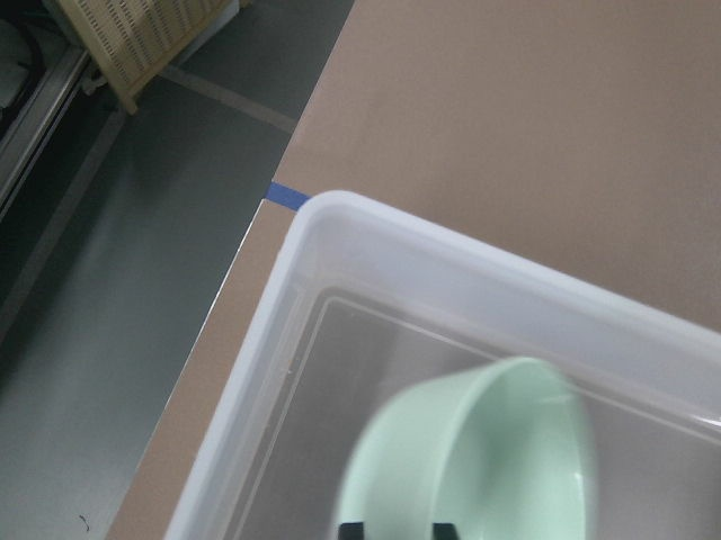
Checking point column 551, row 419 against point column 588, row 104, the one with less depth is point column 551, row 419.
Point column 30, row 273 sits 1035 millimeters from the camera.
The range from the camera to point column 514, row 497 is 227 millimeters.
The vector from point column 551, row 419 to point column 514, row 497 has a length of 39 millimeters.
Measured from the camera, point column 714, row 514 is 255 millimeters away.
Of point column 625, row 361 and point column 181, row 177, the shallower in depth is point column 625, row 361.
